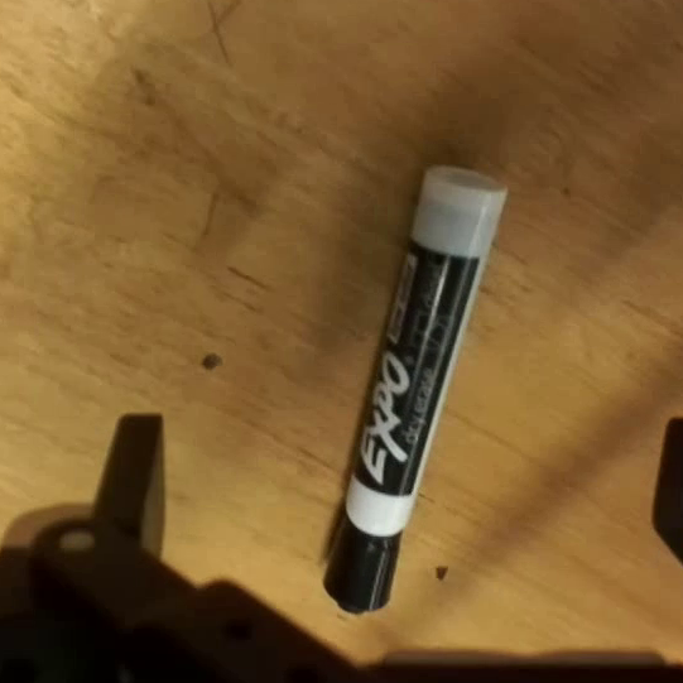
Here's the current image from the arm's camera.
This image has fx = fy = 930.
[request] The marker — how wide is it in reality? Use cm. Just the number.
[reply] 1.8
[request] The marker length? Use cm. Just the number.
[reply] 11.3
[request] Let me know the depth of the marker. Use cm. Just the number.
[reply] 21.0
